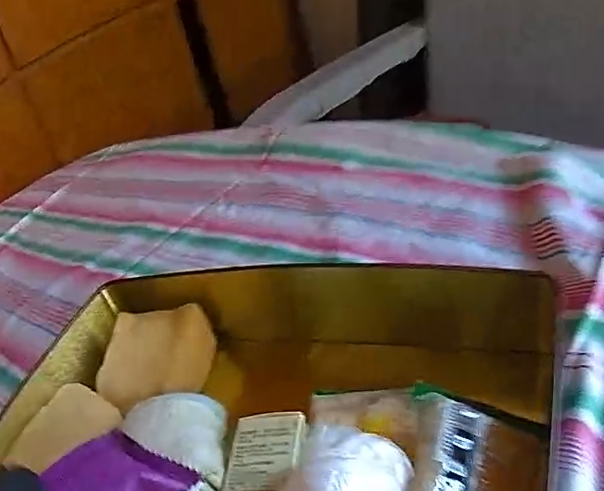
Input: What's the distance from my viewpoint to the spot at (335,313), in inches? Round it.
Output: approx. 12 inches
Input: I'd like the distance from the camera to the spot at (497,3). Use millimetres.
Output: approx. 864 millimetres
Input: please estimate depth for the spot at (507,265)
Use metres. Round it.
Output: approx. 0.33 metres
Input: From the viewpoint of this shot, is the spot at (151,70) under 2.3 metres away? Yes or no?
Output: yes
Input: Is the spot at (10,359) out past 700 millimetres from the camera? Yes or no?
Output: no
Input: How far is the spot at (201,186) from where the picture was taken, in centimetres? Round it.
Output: approx. 56 centimetres
